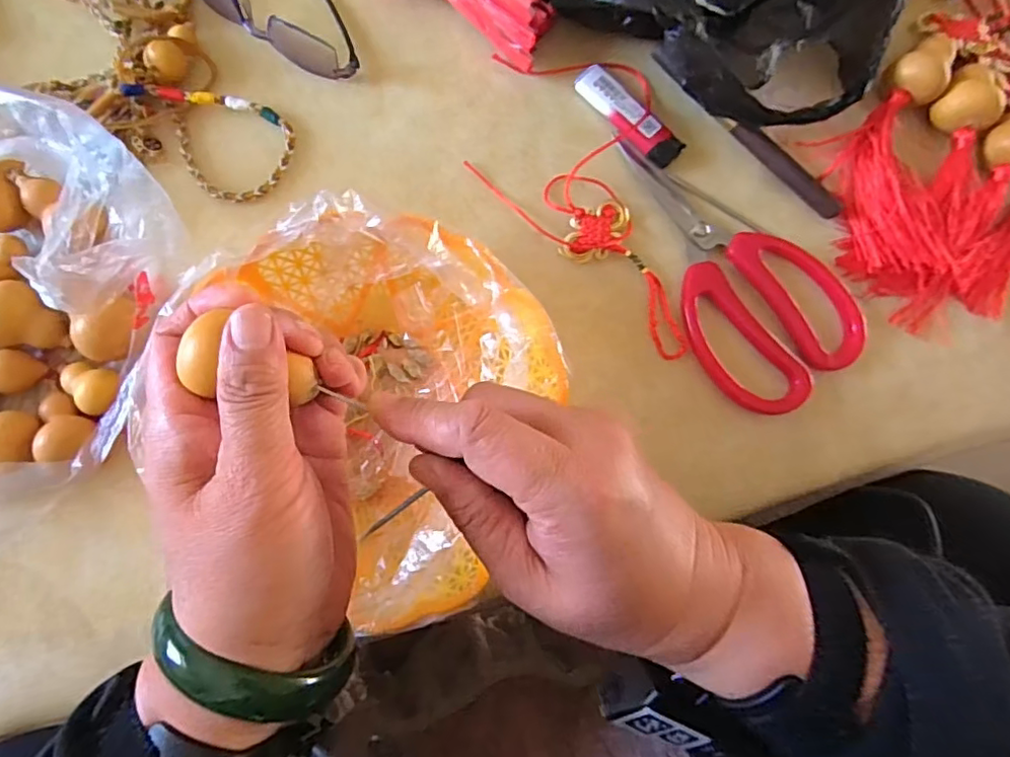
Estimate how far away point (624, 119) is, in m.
0.371
